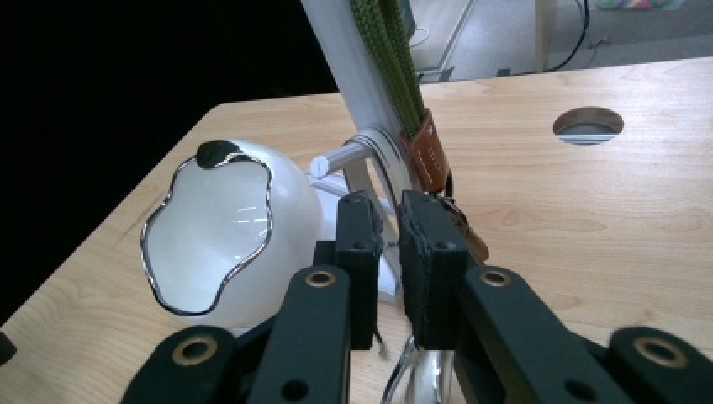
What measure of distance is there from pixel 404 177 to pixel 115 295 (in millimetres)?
366

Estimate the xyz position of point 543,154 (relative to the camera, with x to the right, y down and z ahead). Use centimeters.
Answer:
(15.3, -3.9, 29.6)

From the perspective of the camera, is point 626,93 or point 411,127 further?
point 626,93

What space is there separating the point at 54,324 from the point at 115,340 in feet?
0.356

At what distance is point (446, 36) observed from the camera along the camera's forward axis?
72.80 inches

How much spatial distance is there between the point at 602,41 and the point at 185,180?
1.641 meters

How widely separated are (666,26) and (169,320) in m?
1.773

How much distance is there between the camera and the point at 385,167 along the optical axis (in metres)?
0.145

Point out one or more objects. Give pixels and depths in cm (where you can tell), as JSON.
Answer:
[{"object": "metal ring", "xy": [382, 160]}, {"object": "green woven strap", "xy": [387, 58], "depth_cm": 12.6}]

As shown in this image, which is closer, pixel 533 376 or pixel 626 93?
pixel 533 376

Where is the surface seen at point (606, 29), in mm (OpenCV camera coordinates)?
(977, -671, 1415)

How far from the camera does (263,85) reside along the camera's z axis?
57.63 inches

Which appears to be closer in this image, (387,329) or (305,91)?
(387,329)

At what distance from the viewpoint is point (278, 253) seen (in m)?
0.218

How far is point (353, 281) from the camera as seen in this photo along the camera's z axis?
8.1 cm

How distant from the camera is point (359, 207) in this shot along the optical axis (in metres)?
0.100

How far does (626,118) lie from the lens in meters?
0.289

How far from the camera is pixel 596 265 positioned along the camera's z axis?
0.223 metres
